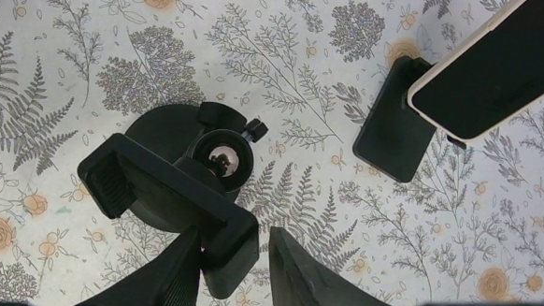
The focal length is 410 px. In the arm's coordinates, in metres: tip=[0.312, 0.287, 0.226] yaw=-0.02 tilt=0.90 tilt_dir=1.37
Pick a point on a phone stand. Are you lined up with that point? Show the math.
Phone stand: at (392, 142)
Spot straight below the gripper: (235, 234)
Offset right in the picture ≈ 0.204 m
Offset up in the picture ≈ 0.060 m
Picture right, in the arm's axes = (cos(yaw), sin(yaw)) = (cos(-0.02), sin(-0.02)) = (1.000, -0.020)
Picture up, in the arm's axes = (-sin(yaw), cos(yaw)) = (0.020, 1.000)
Move = offset right * picture right + offset up * picture up = 0.204 * (1.000, -0.020) + 0.060 * (0.020, 1.000) = (0.205, 0.056) m
New position = tip + move = (0.312, 0.287) + (0.205, 0.056) = (0.517, 0.343) m
Distance to move = sqrt(0.205^2 + 0.056^2) = 0.213 m
Lined up (within 0.02 m)? 0.213 >= 0.02, so no
